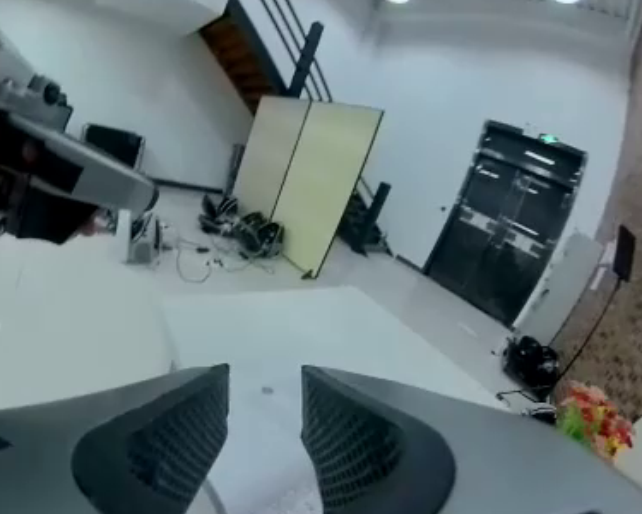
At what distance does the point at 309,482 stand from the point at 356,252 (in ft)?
14.85

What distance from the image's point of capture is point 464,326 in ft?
11.72

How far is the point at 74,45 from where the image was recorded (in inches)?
70.63

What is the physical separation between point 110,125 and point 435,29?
6798 millimetres

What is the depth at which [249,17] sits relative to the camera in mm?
2566

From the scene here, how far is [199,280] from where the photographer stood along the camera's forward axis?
184.6cm

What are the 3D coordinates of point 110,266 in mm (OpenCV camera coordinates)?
(-1431, 81, 1399)

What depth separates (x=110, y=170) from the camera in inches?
4.52

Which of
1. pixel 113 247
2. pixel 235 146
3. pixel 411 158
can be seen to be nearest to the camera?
pixel 113 247

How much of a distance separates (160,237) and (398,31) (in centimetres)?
697.0

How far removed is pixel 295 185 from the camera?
2844mm

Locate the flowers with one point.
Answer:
[596,420]

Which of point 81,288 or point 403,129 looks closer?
point 81,288

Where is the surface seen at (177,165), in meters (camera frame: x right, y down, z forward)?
(-2.417, -1.591, 3.793)

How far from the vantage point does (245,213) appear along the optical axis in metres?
3.33

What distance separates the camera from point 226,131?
417.9 cm

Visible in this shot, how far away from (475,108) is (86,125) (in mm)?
6583

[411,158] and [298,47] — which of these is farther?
[411,158]
